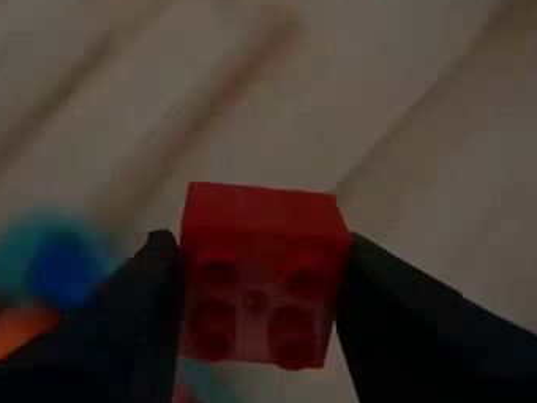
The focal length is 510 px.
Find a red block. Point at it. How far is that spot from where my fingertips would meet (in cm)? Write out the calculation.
Where the fingertips would meet: pixel (261, 256), depth ~ 11.0 cm
Red block: pixel (261, 272), depth ~ 9.4 cm
Forward = object depth - fingertip depth = 9.4 - 11.0 = -1.6 cm
Right of the fingertips ~ -0.1 cm
Down from the fingertips ~ 0.0 cm
Distance = sqrt(forward**2 + right**2 + down**2) = sqrt((-1.6)**2 + (-0.1)**2 + 0.0**2) = 1.6 cm
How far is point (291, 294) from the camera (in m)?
0.094
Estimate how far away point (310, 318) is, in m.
0.097
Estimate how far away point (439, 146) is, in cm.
27.3
